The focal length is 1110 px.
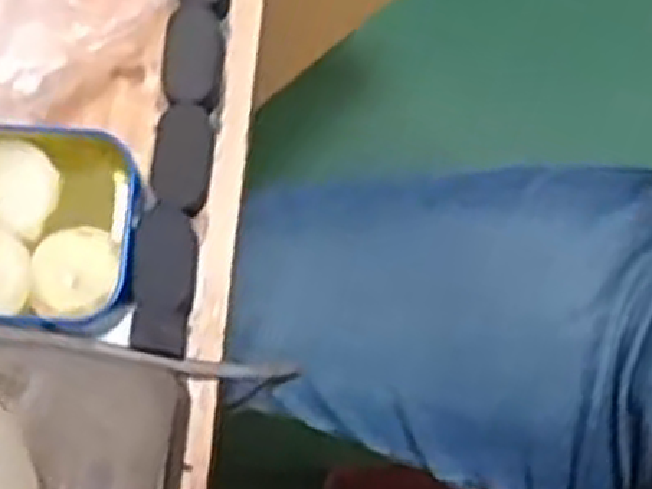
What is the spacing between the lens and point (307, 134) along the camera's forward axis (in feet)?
3.883

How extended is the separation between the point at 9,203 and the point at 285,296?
0.585 feet

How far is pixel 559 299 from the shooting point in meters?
0.526

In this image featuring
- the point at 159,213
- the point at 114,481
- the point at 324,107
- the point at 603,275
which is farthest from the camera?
the point at 324,107

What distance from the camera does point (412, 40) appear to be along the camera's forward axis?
1216mm

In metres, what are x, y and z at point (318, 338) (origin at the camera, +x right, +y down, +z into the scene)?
(-0.004, 0.046, 0.547)

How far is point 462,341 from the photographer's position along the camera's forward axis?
532 mm

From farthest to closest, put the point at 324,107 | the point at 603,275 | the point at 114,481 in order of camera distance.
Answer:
the point at 324,107 → the point at 603,275 → the point at 114,481

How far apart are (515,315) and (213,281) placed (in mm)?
183

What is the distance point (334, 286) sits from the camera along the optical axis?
21.27 inches

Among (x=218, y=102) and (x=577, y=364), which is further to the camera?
(x=577, y=364)

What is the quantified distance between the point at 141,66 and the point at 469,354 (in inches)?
8.49

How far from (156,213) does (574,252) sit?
229 millimetres

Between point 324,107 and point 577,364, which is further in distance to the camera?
point 324,107

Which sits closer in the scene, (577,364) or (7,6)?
(7,6)

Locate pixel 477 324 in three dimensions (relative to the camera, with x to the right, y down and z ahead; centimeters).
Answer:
(7.2, 3.8, 53.0)

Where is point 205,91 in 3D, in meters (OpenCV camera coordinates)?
(-0.043, -0.055, 0.396)

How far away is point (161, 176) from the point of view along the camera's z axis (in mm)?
388

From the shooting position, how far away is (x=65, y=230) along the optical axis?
0.394 metres

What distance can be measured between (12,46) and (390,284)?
0.214m

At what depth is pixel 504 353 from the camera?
531 mm

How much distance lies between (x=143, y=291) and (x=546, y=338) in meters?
0.224

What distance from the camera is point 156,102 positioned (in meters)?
0.411
